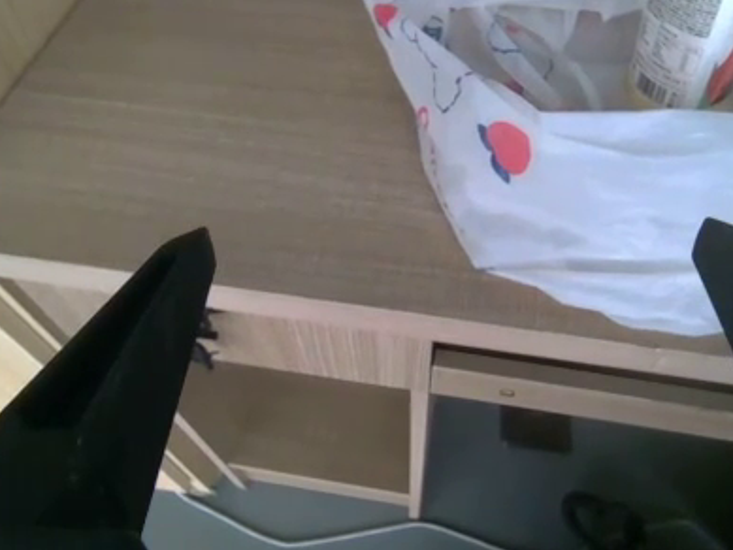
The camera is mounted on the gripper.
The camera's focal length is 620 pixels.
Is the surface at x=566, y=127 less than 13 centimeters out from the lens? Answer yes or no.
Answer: No.
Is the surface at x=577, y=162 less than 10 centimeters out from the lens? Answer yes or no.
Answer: No.
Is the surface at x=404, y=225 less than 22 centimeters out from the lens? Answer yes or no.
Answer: No.
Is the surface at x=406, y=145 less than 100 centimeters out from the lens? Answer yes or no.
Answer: Yes.
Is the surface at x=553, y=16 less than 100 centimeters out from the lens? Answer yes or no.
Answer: Yes.
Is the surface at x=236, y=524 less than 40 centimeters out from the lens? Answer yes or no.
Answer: No.
